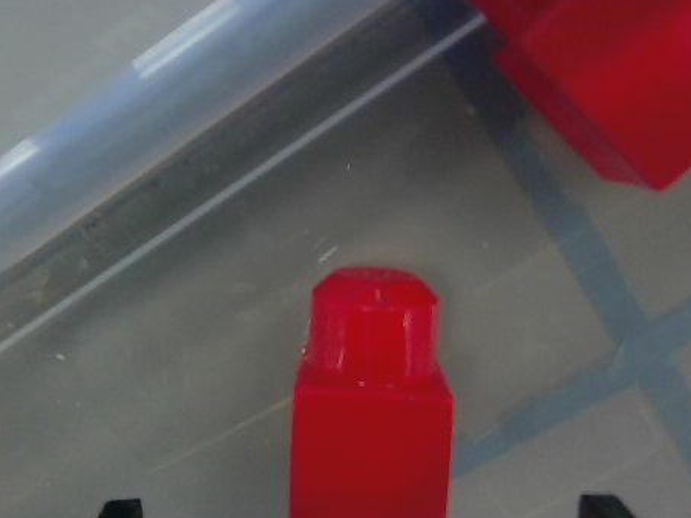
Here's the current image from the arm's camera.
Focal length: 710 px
[INFO] line length the red block located at <370, 432> to the point at <258, 85>: 7.8 cm
[INFO] the point at <569, 89> depth estimate: 12.6 cm
[INFO] the red block located at <370, 432>-the point at <219, 270> closer to camera: the red block located at <370, 432>
[INFO] the point at <80, 334> distance from viewpoint: 17.2 cm
[INFO] the point at <258, 85> depth (from camera): 15.6 cm
[INFO] depth to the point at <558, 390>: 17.6 cm
[INFO] the point at <124, 503> distance from viewpoint: 13.3 cm
